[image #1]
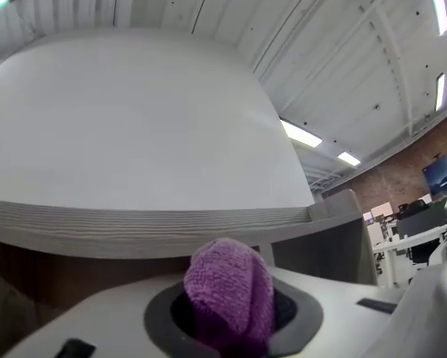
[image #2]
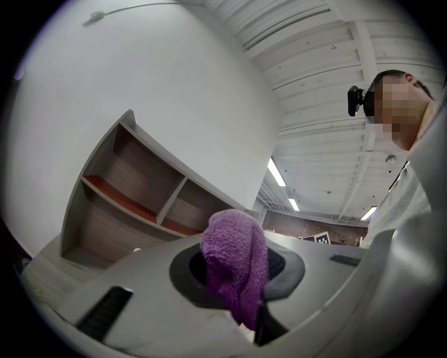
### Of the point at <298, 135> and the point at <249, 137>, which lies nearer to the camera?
The point at <249, 137>.

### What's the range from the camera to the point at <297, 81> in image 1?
About 151.2 cm.

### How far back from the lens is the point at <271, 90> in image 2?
About 121.1 cm.

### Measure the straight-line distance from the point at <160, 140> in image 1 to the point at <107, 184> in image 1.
About 14.1 cm.

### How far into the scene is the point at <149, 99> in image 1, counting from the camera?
About 33.5 cm.

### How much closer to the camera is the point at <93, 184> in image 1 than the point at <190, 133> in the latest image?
35.6 cm.

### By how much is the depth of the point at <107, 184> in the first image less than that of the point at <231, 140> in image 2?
55.3 cm.

